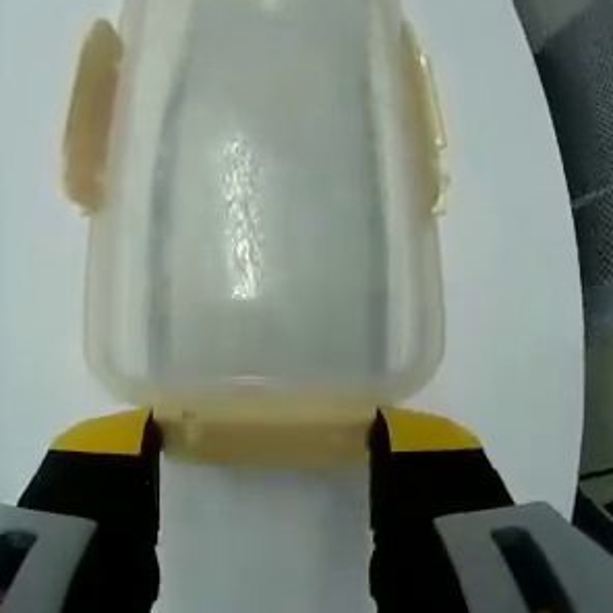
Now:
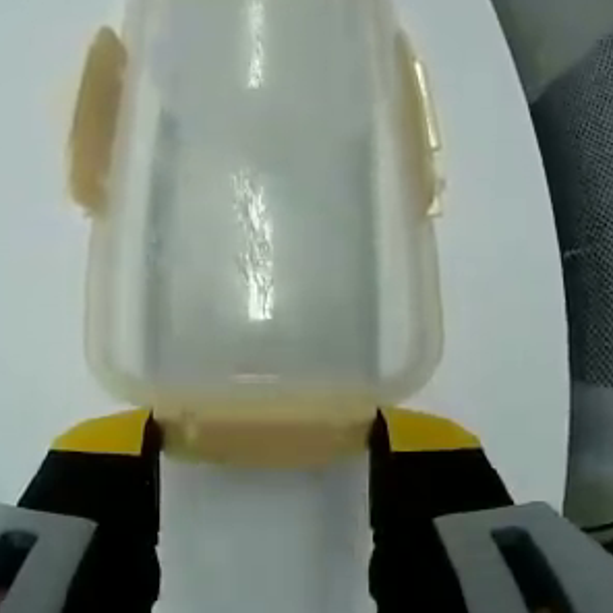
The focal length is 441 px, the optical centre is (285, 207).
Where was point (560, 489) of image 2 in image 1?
[578, 339]
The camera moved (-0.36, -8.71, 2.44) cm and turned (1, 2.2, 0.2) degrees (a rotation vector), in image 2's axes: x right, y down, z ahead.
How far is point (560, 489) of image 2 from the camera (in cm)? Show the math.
Same point in image 1: (578, 339)
Lens distortion: too large to triangulate
Depth by eye ≈ 17.7 cm
